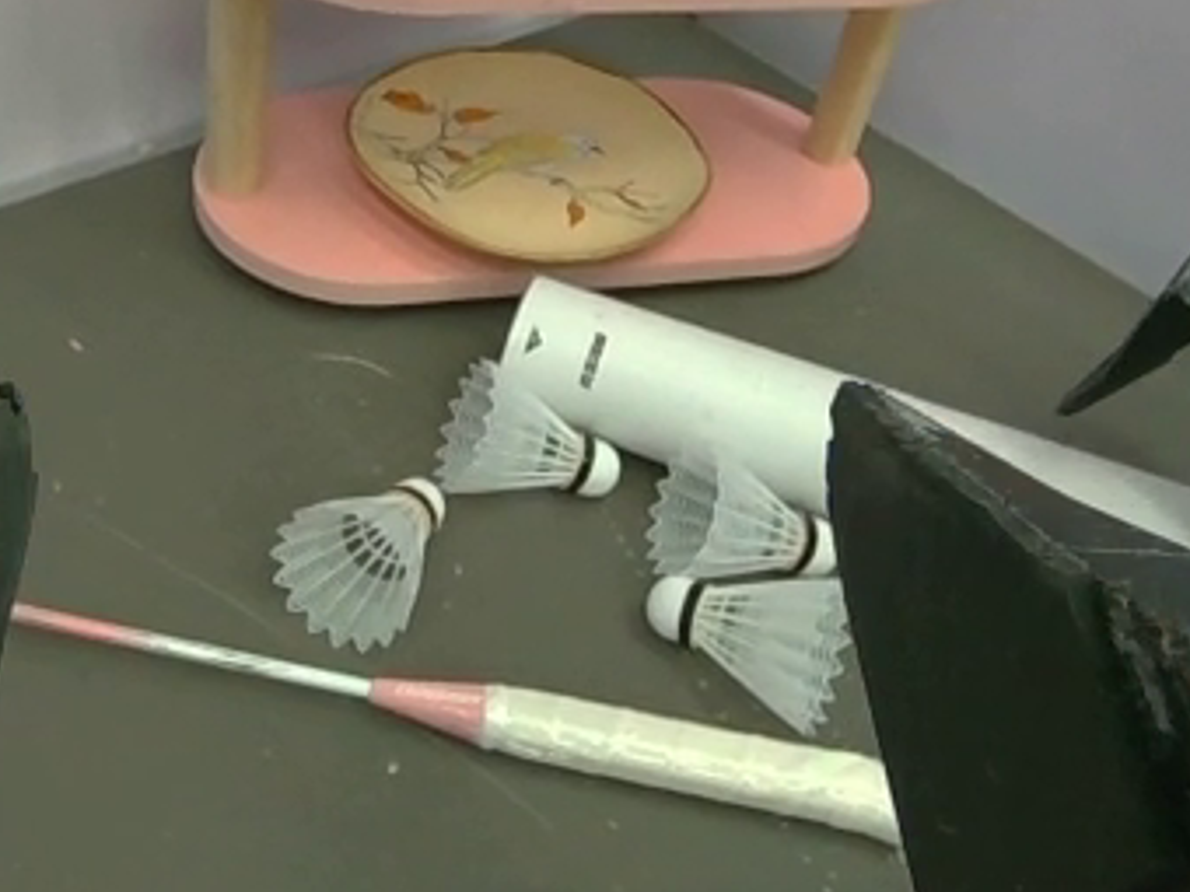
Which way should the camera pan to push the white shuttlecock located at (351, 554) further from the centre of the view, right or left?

Right.

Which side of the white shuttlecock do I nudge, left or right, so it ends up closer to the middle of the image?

Left.

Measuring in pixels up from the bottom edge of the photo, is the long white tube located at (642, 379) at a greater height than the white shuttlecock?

Yes.

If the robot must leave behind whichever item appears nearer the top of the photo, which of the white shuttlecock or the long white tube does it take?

The white shuttlecock.

